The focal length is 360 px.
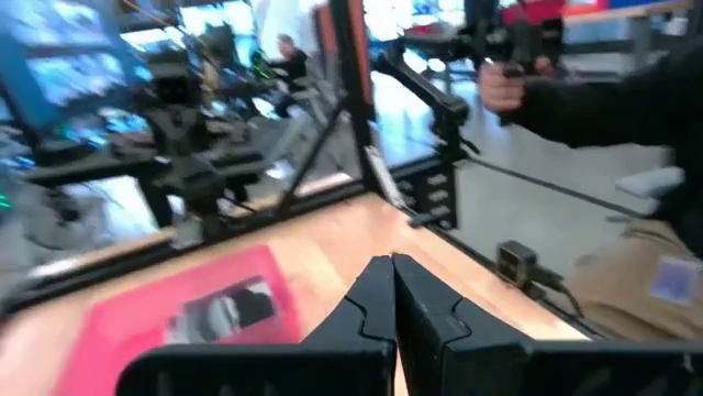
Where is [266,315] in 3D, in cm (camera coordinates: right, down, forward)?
(-12.4, 15.7, 49.8)

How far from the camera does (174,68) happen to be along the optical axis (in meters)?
0.487

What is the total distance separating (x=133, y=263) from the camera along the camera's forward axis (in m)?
0.700

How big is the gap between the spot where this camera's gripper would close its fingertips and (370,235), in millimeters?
564

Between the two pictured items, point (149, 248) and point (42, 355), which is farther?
point (149, 248)

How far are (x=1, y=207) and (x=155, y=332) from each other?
4.762 m

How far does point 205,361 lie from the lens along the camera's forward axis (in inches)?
1.40

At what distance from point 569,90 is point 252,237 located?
0.636m

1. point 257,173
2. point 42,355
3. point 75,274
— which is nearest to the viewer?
point 42,355

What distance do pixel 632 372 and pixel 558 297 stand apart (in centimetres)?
48.3

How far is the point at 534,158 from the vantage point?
2.774m

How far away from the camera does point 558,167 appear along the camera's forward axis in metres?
2.554

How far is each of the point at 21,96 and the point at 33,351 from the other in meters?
0.812

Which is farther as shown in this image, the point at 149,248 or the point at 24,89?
the point at 24,89

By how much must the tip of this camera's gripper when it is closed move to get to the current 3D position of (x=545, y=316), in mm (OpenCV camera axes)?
(219, 117, 315)

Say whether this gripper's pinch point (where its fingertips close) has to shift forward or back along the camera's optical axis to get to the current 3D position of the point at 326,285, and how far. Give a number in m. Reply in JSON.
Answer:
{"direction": "forward", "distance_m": 0.446}

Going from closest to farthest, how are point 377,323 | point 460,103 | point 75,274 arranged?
point 377,323 → point 75,274 → point 460,103

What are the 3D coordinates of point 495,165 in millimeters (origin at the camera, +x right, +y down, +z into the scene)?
(1115, -294, 2800)

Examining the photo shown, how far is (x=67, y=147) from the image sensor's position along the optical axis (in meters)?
1.074

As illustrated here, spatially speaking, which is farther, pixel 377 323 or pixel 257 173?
pixel 257 173

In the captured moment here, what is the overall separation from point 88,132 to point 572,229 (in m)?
2.182

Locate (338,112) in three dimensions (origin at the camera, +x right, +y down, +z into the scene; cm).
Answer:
(-3.4, -19.3, 76.5)

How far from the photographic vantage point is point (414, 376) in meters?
0.080

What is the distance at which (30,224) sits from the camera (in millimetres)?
2932

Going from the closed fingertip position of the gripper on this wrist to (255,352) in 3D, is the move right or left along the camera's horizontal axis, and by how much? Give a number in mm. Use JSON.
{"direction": "left", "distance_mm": 20}

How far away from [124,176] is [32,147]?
0.911 feet

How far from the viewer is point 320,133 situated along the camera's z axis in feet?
2.523
